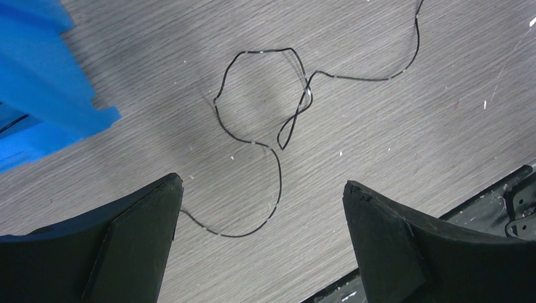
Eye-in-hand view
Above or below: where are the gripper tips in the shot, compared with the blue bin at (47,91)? Below.
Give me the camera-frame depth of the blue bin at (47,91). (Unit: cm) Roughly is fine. 10 centimetres.
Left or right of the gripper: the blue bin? Left.
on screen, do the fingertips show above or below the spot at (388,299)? Above.
